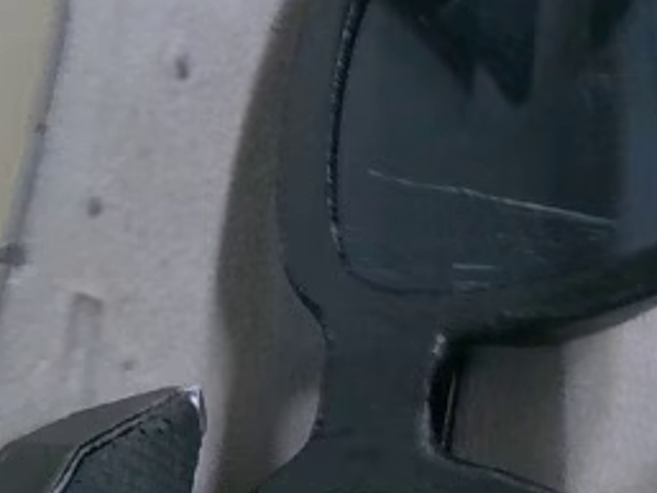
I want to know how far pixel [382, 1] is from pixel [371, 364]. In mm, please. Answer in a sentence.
It's about 45 mm.

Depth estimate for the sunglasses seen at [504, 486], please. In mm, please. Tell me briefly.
Roughly 93 mm.

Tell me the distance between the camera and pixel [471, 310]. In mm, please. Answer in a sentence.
Its depth is about 105 mm.

